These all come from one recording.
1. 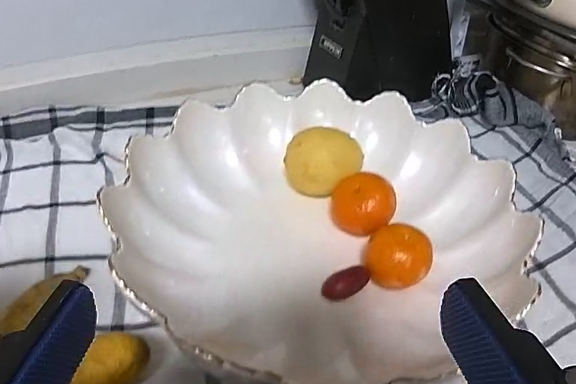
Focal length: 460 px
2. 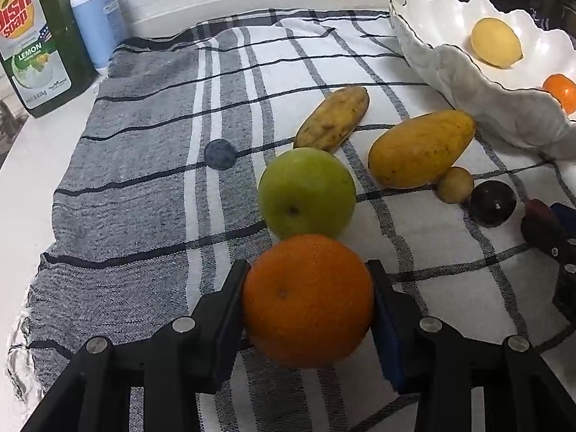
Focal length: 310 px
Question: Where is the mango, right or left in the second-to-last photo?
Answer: left

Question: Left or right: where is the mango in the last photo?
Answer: right

